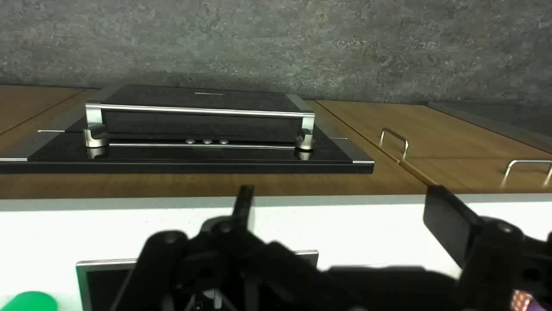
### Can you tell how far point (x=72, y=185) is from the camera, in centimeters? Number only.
43.0

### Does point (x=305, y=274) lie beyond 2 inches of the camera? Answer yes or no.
yes

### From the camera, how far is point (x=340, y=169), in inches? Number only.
21.4

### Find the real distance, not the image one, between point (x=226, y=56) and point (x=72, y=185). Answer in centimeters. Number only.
82.2

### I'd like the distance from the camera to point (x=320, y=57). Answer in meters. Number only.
1.194

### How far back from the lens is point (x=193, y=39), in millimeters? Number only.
1109

